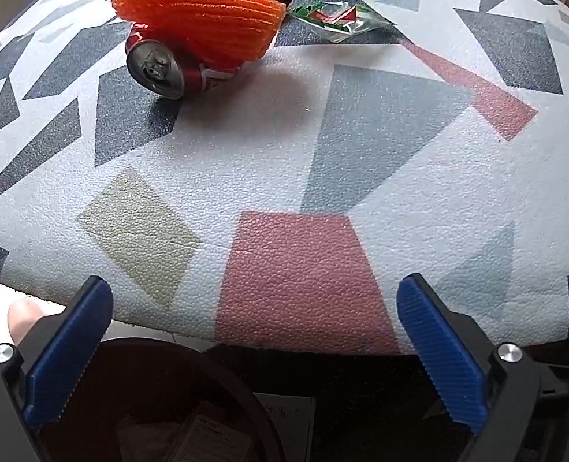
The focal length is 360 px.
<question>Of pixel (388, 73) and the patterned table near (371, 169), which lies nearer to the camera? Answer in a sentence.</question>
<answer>Depth-wise, of pixel (388, 73) and the patterned table near (371, 169), the nearer is the patterned table near (371, 169).</answer>
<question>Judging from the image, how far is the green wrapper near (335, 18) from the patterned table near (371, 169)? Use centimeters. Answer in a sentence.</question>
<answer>The actual distance between the green wrapper near (335, 18) and the patterned table near (371, 169) is close to 14.0 cm.</answer>
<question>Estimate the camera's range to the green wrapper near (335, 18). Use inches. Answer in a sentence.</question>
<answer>Relative to the camera, the green wrapper near (335, 18) sits at a depth of 9.5 in.</answer>
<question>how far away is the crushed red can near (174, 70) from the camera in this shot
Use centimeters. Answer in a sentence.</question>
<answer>The camera is separated from the crushed red can near (174, 70) by 21.4 cm.</answer>
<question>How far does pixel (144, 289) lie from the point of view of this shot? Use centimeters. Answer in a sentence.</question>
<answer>The estimated depth of pixel (144, 289) from the camera is 17.2 cm.</answer>
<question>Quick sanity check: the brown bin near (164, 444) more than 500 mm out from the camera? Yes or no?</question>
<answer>no</answer>
